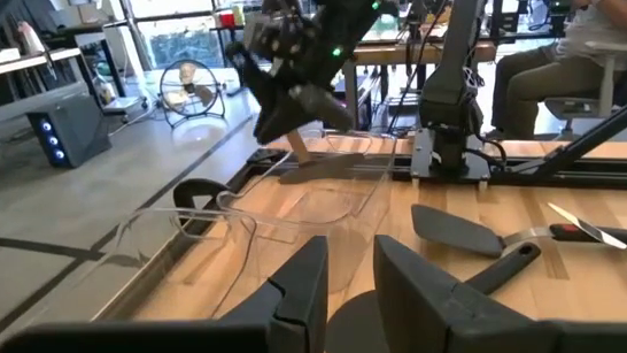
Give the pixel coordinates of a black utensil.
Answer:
(326, 167)

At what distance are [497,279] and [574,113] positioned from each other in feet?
6.772

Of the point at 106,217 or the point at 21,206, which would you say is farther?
the point at 21,206

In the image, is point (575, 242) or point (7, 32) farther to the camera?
point (7, 32)

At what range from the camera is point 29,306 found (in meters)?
1.680

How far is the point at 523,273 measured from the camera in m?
0.425

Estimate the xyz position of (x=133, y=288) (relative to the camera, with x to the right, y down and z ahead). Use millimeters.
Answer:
(-219, 136, 450)

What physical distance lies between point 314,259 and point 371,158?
63.1 cm

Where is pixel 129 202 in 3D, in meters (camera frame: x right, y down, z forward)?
(-1.205, 0.173, 2.437)

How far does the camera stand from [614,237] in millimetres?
436

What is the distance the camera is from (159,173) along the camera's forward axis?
9.236 feet

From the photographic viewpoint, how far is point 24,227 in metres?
2.300

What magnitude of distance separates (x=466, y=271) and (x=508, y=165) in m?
0.285

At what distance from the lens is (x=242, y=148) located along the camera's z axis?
3072 mm

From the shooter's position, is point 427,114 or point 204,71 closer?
point 427,114

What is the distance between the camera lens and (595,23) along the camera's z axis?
1.652m

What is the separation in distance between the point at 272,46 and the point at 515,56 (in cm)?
220.7

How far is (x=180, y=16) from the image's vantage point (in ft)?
14.975
